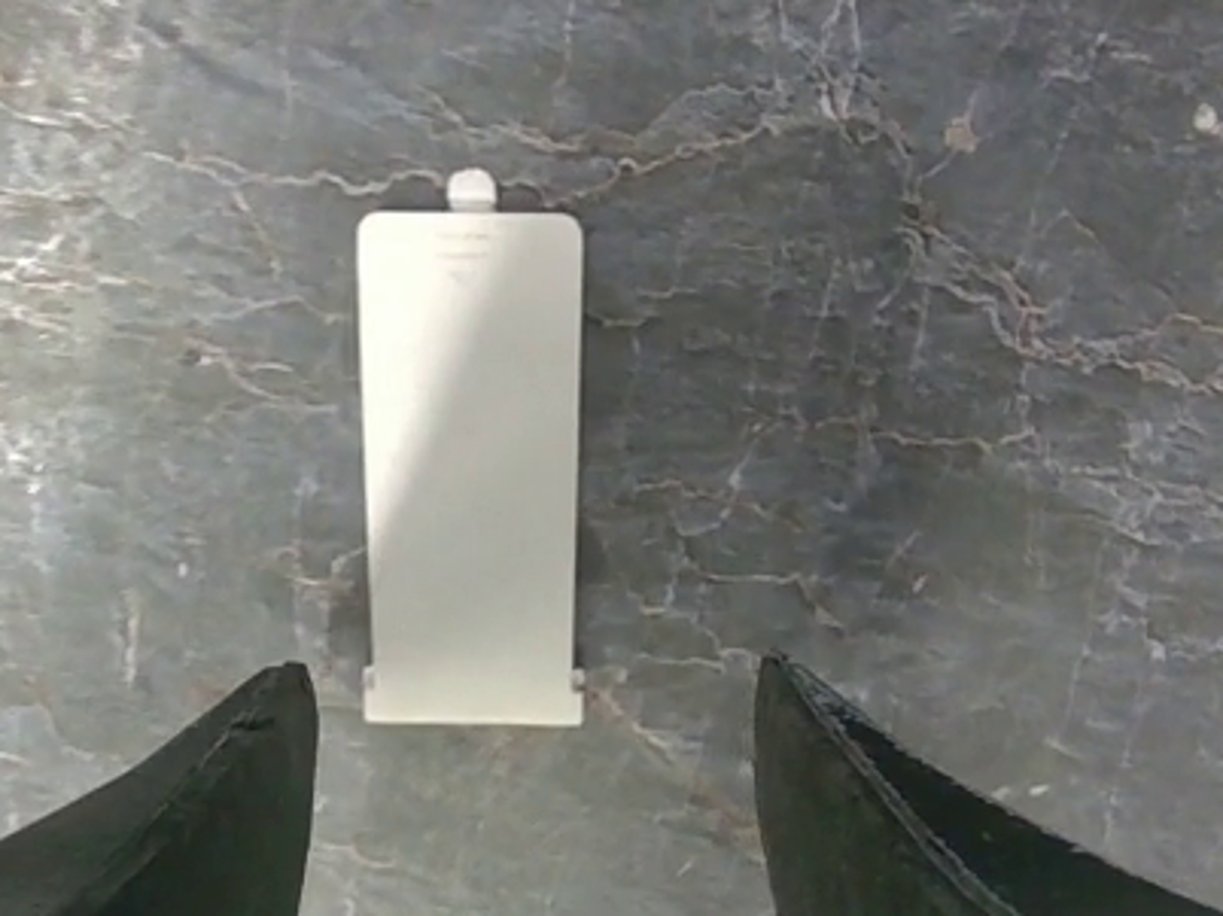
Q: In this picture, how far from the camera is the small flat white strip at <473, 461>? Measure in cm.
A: Somewhere near 15.1 centimeters.
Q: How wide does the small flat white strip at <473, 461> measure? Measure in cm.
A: The small flat white strip at <473, 461>: about 2.5 centimeters.
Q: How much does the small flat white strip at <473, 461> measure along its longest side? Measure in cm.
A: Somewhere around 6.6 centimeters.
